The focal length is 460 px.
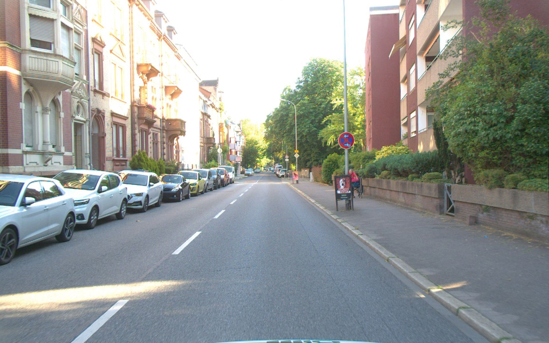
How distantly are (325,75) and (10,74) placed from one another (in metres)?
60.3

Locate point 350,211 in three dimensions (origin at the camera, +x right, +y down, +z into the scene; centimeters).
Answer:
(252, 142, 1613)

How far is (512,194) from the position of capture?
9.60 m

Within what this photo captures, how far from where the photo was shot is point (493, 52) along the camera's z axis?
1045 cm

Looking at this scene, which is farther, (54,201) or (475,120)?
(475,120)

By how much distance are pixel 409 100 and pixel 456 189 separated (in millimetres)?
18575

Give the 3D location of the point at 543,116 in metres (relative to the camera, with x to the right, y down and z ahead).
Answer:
(5.10, -0.96, 8.88)

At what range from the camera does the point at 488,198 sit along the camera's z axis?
35.1 ft

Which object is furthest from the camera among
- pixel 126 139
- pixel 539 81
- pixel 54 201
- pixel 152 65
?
pixel 152 65

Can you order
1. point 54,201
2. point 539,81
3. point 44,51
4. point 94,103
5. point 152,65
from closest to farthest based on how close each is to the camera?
1. point 539,81
2. point 54,201
3. point 44,51
4. point 94,103
5. point 152,65

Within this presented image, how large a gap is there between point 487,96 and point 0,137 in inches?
649

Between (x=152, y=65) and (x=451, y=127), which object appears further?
(x=152, y=65)

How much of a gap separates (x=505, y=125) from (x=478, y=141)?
111cm

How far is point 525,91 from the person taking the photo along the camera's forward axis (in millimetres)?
8839

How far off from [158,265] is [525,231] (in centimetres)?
713

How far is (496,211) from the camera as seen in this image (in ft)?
34.3

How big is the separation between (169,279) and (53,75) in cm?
1576

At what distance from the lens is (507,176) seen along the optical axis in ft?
32.1

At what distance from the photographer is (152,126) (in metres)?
37.2

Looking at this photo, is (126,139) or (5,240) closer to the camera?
(5,240)

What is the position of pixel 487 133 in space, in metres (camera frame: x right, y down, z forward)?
(4.55, -0.73, 10.07)

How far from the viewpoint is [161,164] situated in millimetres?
36226

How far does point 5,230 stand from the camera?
7.83 m
